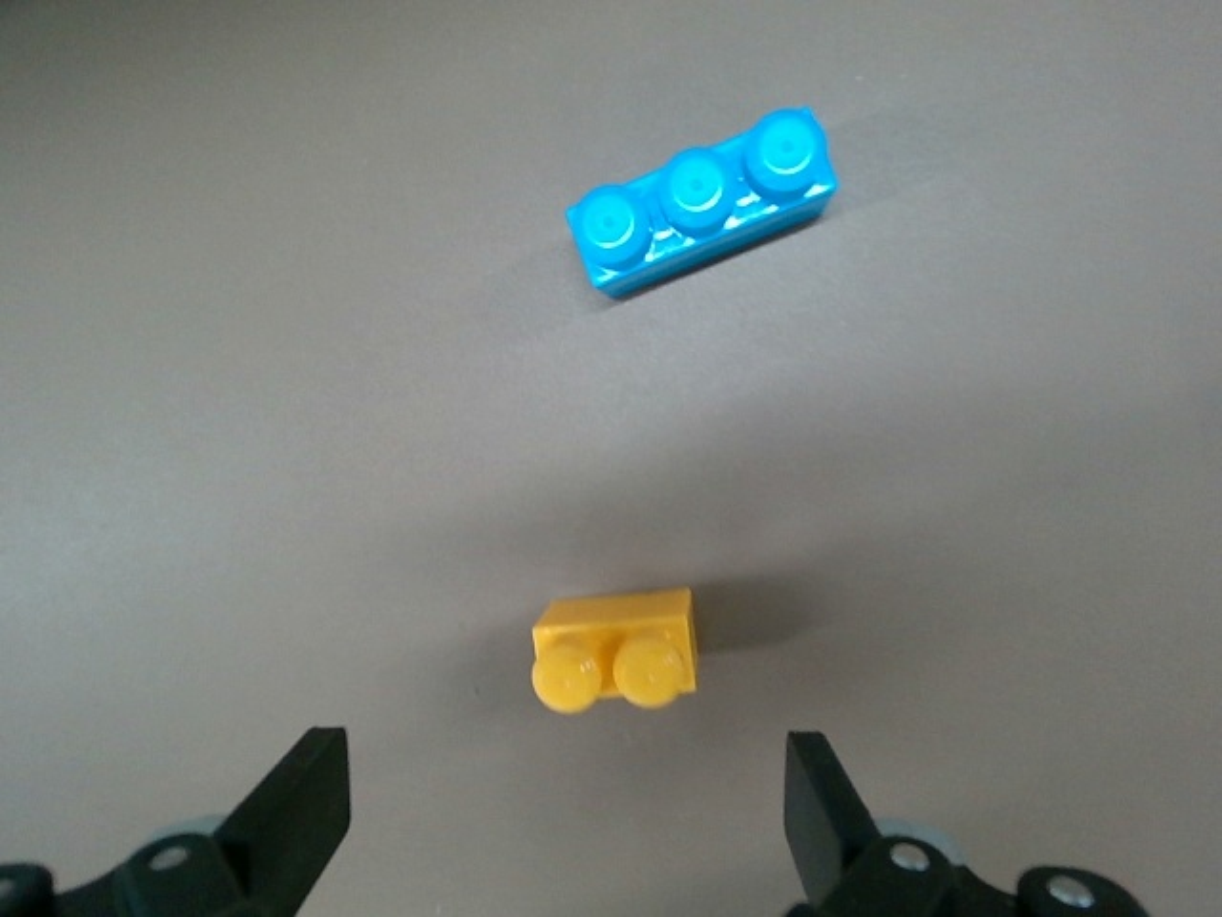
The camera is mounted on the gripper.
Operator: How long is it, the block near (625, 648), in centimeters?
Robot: 6.1
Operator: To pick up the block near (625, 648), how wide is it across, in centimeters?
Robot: 4.2
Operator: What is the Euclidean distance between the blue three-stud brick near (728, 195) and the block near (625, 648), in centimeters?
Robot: 16.6
